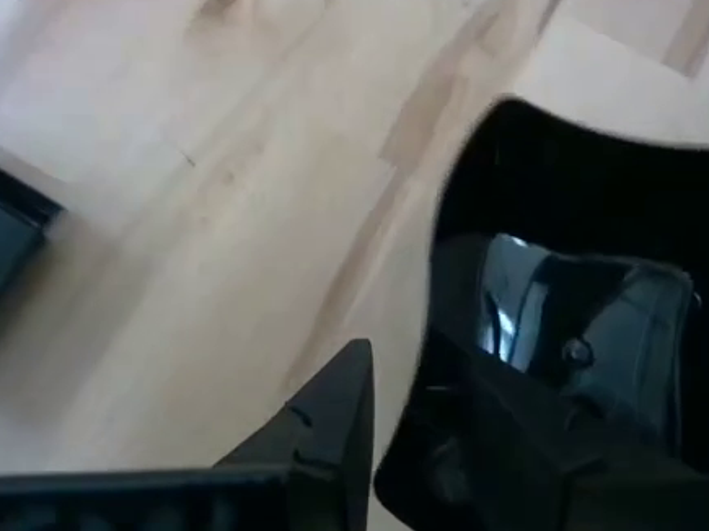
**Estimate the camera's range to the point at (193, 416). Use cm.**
12.9 centimeters

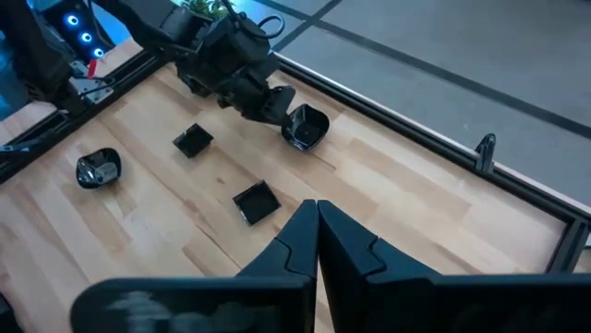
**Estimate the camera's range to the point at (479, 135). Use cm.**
149.5 centimeters

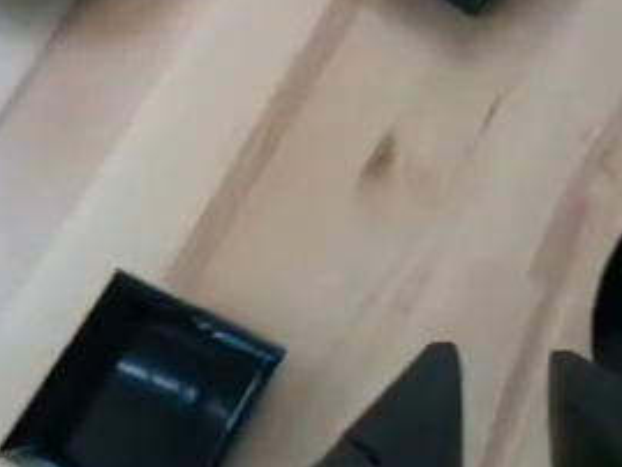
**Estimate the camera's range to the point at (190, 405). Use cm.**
22.4 centimeters

